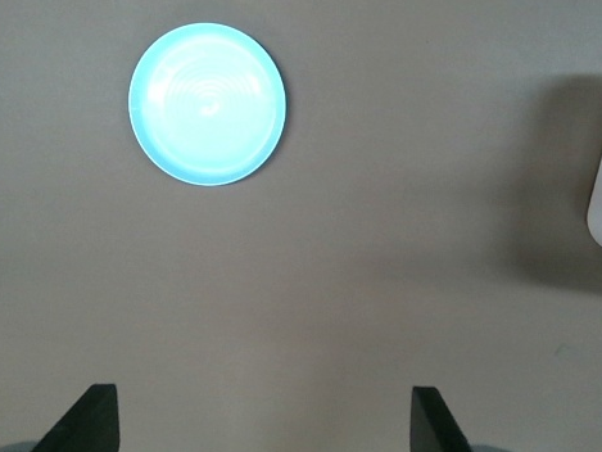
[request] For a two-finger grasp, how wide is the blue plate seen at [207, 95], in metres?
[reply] roughly 0.184 metres
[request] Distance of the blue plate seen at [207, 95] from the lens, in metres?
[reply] roughly 0.583 metres
